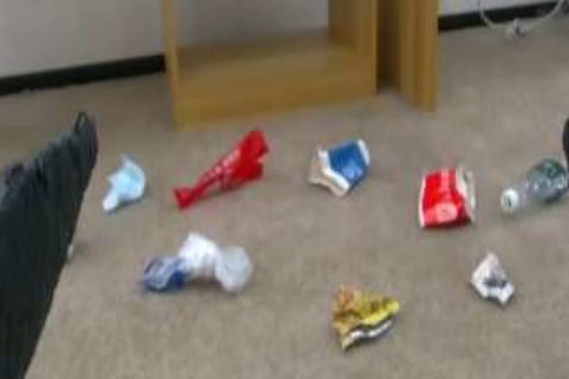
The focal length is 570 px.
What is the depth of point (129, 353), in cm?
82.4
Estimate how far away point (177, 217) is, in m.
1.138
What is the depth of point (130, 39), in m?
1.908
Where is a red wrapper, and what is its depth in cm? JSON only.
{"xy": [240, 165], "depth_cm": 121.3}
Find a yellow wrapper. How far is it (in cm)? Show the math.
Position in the image: (363, 315)
Opposite edges: (333, 314), (387, 329)
Apparent size = √((387 - 333)² + (329 - 314)²) = 56 px
Physical size ≈ 8.1 cm
Distance = focal length × physical size / apparent size = 570 × 8.1 / 56 = 82.4 cm
